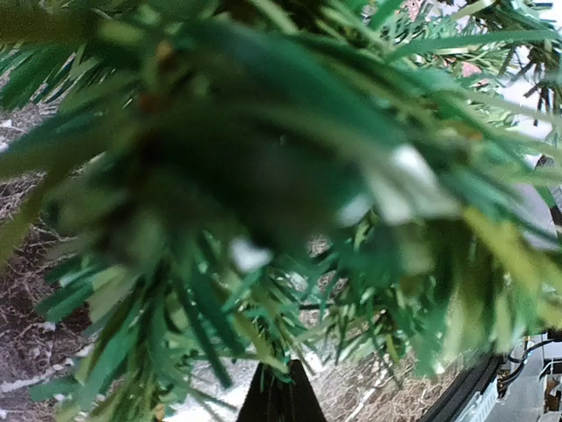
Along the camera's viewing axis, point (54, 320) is 136 millimeters out.
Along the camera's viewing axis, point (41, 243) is 144 millimeters out.
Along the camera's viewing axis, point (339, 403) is 207 millimeters out.
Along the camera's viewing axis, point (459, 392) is 283 millimeters out.
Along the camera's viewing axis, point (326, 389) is 206 millimeters out.
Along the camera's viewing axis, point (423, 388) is 256 millimeters out.
